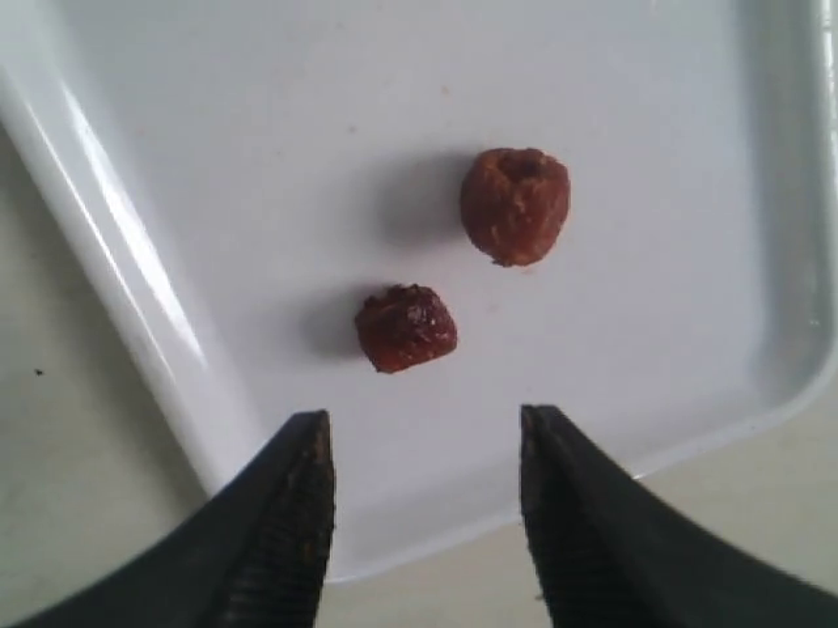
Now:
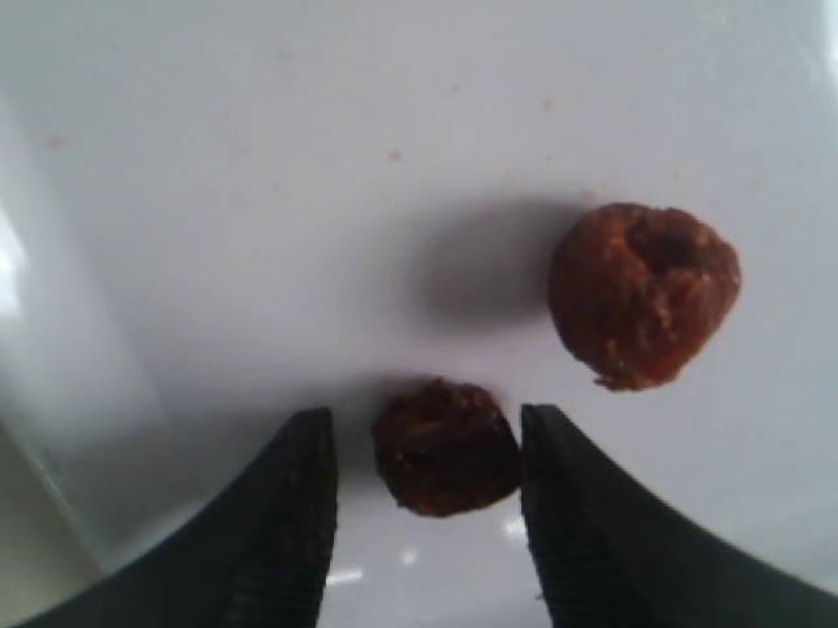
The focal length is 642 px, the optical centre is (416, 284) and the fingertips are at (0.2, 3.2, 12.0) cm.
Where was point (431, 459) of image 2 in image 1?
[393, 328]
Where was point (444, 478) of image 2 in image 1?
[402, 337]
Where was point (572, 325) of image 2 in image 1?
[475, 228]
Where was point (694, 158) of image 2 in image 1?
[545, 120]
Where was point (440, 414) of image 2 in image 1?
[397, 300]
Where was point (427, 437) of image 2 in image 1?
[389, 311]
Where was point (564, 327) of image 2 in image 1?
[471, 231]
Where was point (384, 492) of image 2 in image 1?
[366, 362]
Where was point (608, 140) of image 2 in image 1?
[487, 110]
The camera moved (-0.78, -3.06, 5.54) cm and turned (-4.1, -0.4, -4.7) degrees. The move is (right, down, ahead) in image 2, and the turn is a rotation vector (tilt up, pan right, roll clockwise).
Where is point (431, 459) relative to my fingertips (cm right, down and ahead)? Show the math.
Same point in image 1: (393, 328)
Lens distortion: small
Corrected for the turn = (393, 328) rotated by (4.1, 0.4, 4.7) degrees = (396, 280)
Shift in y = 280 − 459 = -179 px
Pixels from centre = 280 − 284 = -4 px
Depth = (focal length × move down − pixels from centre × move ahead) / shift = (642 × (-3.06) − (-4) × 5.54) / (-179) = (-1964.52 − (-22.16)) / (-179) = -1942.36 / (-179) = 10.9 cm
Right of the camera = (x − centre x) × depth / focal length = (431 − 416) × 10.9 / 642 = 0.3 cm
Down from the camera = (y − centre y) × depth / focal length = (459 − 284) × 10.9 / 642 = 3.0 cm
Offset = (right, down, depth) − fingertips = (0.3, 3.0, 10.9) − (0.2, 3.2, 12.0) = (0.1, -0.2, -1.1) cm
If I closed now, would that point be between the fingertips? yes
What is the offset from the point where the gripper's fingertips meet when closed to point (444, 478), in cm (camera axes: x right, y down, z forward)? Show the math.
Same point in image 1: (402, 337)
Lens distortion: small
Corrected for the turn = (402, 337) rotated by (4.1, 0.4, 4.7) degrees = (404, 290)
Shift in y = 290 − 478 = -188 px
Pixels from centre = 290 − 284 = 6 px
Depth = (focal length × move down − pixels from centre × move ahead) / shift = (642 × (-3.06) − 6 × 5.54) / (-188) = (-1964.52 − 33.24) / (-188) = -1997.76 / (-188) = 10.6 cm
Right of the camera = (x − centre x) × depth / focal length = (444 − 416) × 10.6 / 642 = 0.5 cm
Down from the camera = (y − centre y) × depth / focal length = (478 − 284) × 10.6 / 642 = 3.2 cm
Offset = (right, down, depth) − fingertips = (0.5, 3.2, 10.6) − (0.2, 3.2, 12.0) = (0.3, 0.0, -1.4) cm
If I closed now, would that point be between the fingertips? yes
